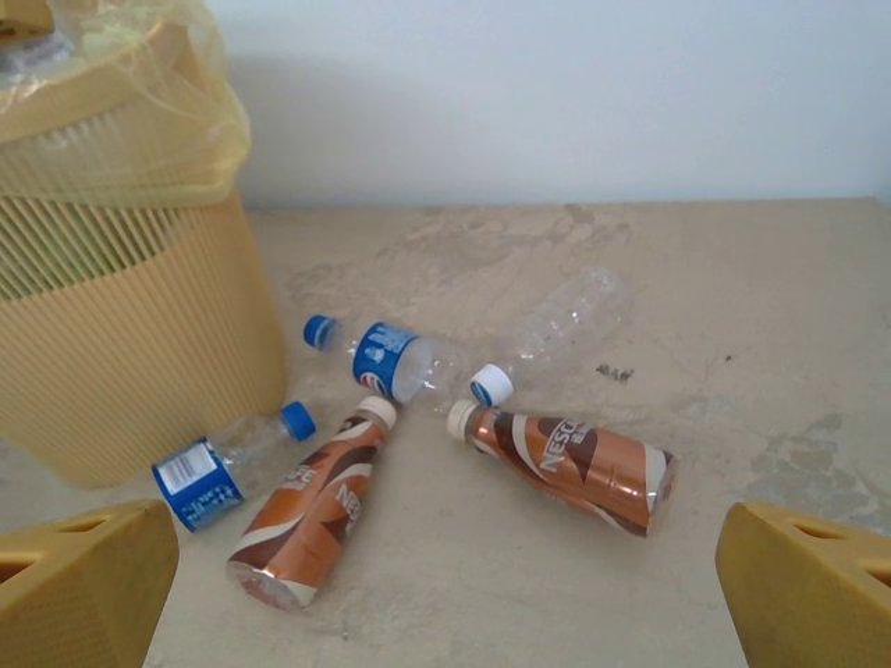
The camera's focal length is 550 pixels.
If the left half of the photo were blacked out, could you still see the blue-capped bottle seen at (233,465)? no
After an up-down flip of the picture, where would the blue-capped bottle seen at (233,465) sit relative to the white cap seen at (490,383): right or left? left
